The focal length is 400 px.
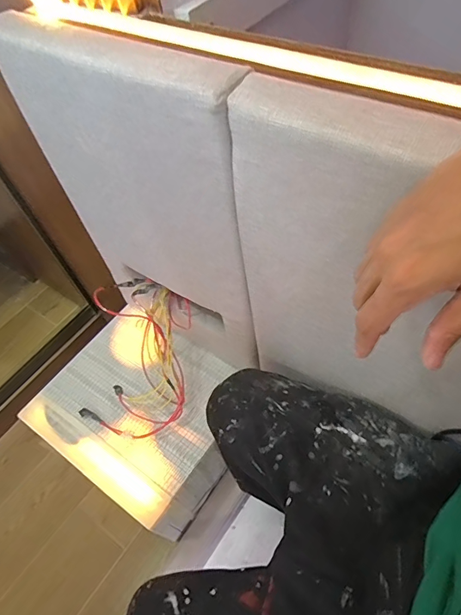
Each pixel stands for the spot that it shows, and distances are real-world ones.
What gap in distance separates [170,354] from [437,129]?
54.7 centimetres

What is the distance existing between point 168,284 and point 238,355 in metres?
0.179

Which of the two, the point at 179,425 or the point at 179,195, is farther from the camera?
the point at 179,425

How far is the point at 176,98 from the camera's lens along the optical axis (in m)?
0.368

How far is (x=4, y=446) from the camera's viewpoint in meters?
1.310

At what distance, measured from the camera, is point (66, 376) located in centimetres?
81.7

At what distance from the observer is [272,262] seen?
1.487 feet

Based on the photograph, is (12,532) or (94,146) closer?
(94,146)

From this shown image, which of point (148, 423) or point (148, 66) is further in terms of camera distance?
point (148, 423)

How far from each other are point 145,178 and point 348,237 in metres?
0.263

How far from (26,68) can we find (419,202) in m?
0.464

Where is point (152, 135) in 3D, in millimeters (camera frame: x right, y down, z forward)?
(-80, -177, 426)

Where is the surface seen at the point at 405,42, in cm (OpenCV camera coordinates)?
(34.5, -52.0, 78.5)

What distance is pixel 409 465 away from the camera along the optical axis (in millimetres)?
462

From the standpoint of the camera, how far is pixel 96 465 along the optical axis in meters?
0.699

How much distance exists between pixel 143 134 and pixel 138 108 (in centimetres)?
2.9

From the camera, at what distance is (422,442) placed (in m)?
0.476

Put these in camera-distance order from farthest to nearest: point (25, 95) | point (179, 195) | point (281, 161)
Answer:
1. point (25, 95)
2. point (179, 195)
3. point (281, 161)

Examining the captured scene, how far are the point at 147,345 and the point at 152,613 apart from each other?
422 millimetres

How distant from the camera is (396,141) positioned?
0.276m

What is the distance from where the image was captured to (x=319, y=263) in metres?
0.401

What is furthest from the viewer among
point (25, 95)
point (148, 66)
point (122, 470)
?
point (122, 470)

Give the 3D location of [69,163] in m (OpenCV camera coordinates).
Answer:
(-0.222, -0.200, 0.579)
